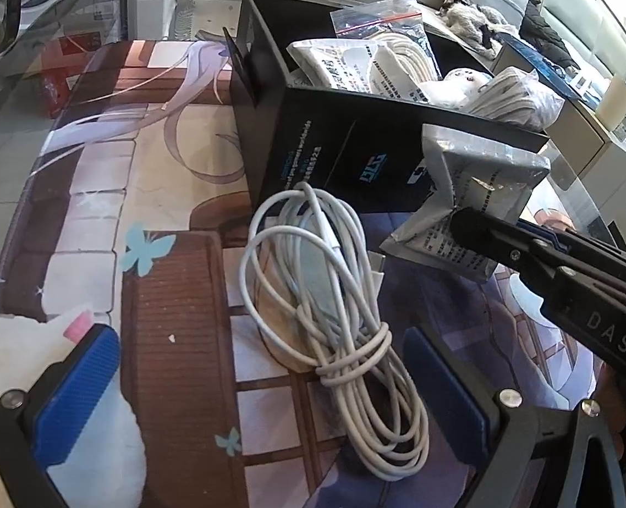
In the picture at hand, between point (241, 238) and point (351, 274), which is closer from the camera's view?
point (351, 274)

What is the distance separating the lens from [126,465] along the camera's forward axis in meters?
0.09

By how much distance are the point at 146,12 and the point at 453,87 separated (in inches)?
13.56

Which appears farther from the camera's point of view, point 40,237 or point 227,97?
point 227,97

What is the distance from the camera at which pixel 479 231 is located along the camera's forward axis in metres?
0.14

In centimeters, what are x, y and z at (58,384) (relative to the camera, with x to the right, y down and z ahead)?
(-6.3, 3.6, 6.3)

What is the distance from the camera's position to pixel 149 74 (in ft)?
0.67

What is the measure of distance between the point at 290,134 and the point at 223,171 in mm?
64

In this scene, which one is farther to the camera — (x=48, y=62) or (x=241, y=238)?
(x=48, y=62)

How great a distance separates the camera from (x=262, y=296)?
14.3 centimetres

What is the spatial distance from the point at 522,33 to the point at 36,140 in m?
1.88

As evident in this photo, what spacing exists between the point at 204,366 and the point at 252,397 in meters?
0.02

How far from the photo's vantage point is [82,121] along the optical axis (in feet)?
0.54

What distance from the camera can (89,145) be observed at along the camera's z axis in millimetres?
156

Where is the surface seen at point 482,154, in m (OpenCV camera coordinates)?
(0.075, -0.041, 0.130)

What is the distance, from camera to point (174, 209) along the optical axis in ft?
0.50

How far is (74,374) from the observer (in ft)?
0.23
